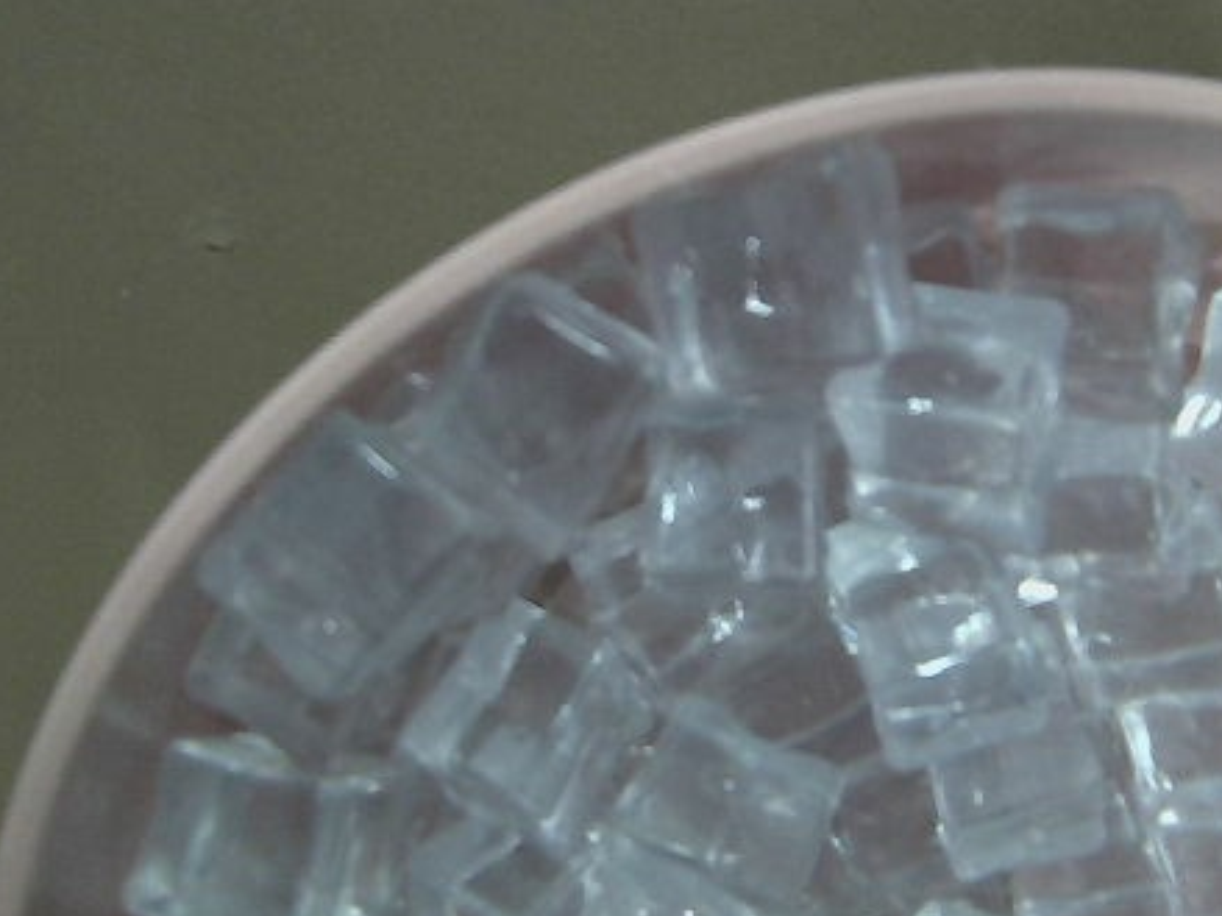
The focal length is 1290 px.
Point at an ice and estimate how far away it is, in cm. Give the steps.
Location: (274, 861)
Edges: (149, 828), (403, 881)
Size in the image = √((403 − 149)² + (881 − 828)²) = 259 px
Actual size ≈ 3.1 cm
Distance from the camera = focal length × actual size / size in the image = 1290 × 3.1 / 259 = 15.4 cm
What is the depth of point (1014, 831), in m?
0.159
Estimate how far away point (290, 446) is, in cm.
11.4
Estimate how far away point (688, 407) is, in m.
0.136
